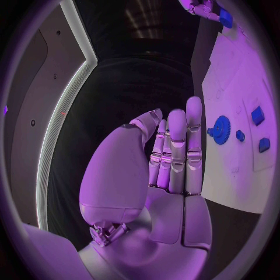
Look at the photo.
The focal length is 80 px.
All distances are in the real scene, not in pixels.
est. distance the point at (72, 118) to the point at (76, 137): 332mm
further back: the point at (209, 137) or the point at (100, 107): The point at (100, 107)
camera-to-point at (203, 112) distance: 277mm
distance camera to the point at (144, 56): 817mm
